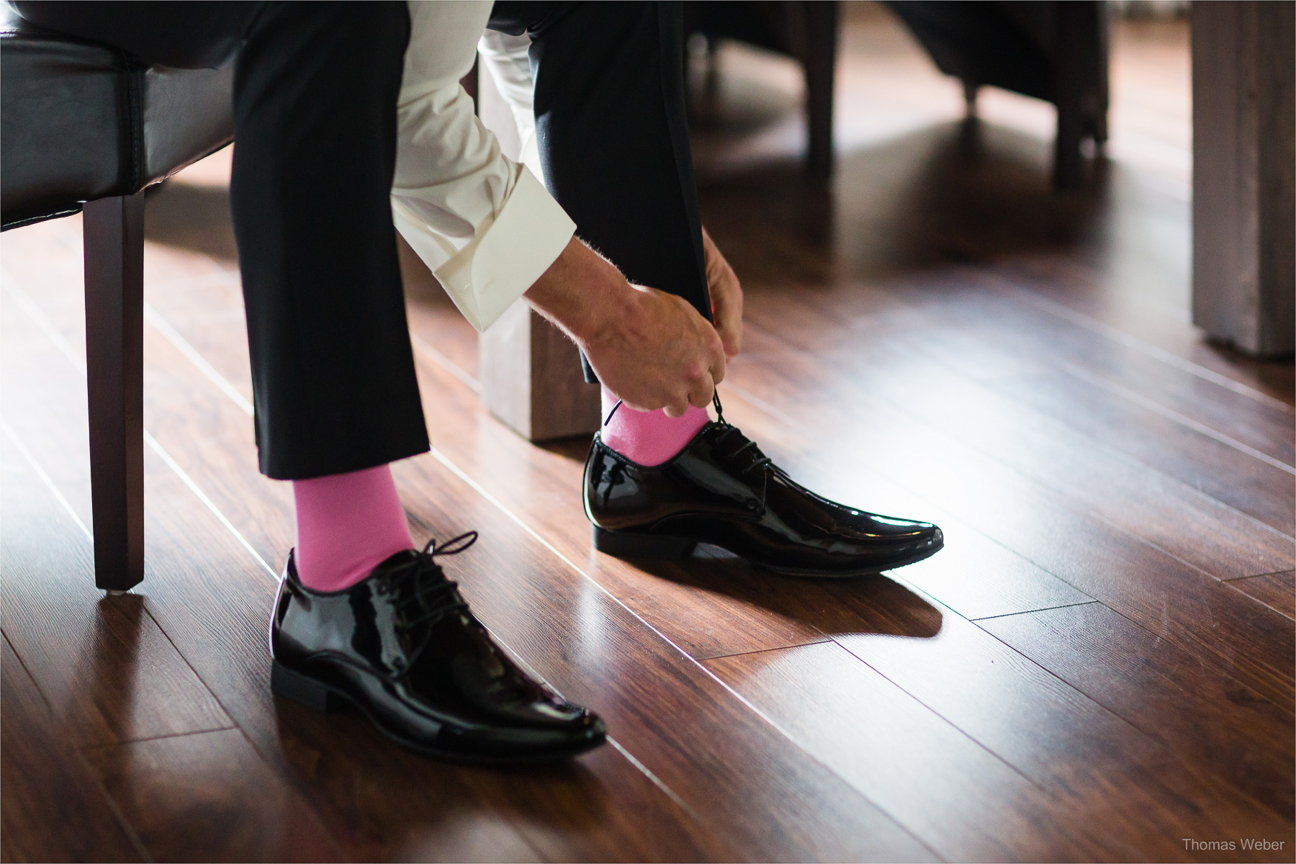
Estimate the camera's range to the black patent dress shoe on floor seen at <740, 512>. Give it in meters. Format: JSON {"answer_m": 1.803}
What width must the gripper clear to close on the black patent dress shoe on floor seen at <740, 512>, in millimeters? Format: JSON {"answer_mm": 98}
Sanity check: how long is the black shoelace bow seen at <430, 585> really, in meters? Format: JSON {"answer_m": 0.085}
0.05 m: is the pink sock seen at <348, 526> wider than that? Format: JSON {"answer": true}
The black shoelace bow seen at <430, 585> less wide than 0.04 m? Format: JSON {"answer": false}
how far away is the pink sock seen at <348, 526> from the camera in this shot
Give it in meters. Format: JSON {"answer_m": 1.541}
